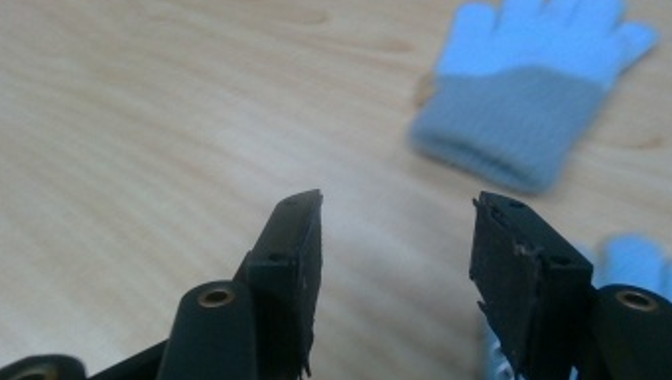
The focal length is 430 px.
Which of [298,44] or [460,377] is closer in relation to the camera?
[460,377]

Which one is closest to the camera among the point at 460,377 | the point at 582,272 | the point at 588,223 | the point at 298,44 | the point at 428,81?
the point at 582,272

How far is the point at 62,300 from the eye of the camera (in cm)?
15.8

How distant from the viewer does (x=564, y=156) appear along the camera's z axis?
0.500ft

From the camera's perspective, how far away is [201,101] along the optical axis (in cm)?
20.7

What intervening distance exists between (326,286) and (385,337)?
0.027m

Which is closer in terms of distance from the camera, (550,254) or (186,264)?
(550,254)

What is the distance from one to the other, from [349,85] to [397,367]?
127 millimetres

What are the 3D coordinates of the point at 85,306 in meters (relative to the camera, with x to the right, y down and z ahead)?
(-0.090, 0.042, 0.157)

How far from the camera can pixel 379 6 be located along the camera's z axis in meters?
0.233

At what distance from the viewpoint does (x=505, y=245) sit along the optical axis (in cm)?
8.1

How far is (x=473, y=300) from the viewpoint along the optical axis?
0.142 m

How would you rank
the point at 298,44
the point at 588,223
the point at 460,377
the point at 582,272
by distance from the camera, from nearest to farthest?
the point at 582,272 → the point at 460,377 → the point at 588,223 → the point at 298,44

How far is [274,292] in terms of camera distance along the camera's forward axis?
0.243 ft

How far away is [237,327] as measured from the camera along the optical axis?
6.3 centimetres

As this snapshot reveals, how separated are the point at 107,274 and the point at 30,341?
1.26 inches

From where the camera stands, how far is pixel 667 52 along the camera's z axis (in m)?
0.196

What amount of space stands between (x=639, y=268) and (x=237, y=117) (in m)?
0.169

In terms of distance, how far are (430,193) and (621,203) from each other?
0.072 metres

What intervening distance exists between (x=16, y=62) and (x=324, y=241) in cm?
20.0

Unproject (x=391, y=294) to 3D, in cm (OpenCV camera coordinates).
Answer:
(1.9, 3.6, 14.7)

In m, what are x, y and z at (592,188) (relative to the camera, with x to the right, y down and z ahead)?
(0.099, -0.001, 0.161)

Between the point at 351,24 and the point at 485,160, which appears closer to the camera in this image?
the point at 485,160
